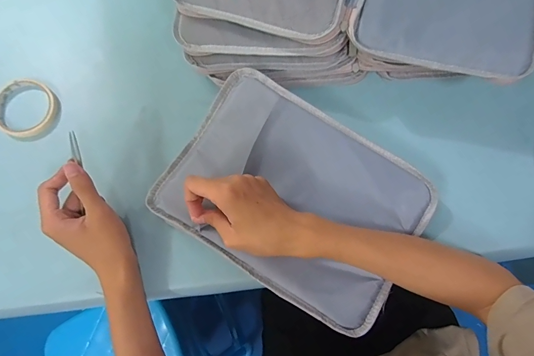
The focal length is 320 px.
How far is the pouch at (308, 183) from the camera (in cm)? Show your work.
Edges: (176, 157), (390, 288)
Real size ≈ 31.6 cm
Apparent size = √((390 - 176)² + (288 - 157)²) = 251 px
Distance = focal length × real size / apparent size = 320 × 31.6 / 251 = 40.3 cm
